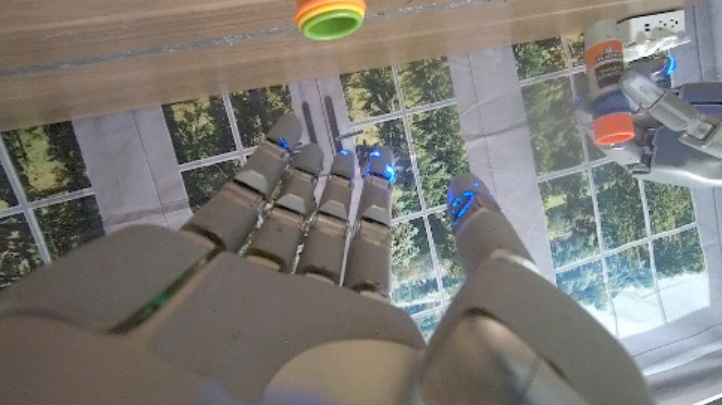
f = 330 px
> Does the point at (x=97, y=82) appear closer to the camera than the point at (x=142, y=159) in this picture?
Yes
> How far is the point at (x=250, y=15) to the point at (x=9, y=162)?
57.0 centimetres
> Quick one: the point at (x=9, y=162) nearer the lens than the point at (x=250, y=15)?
No
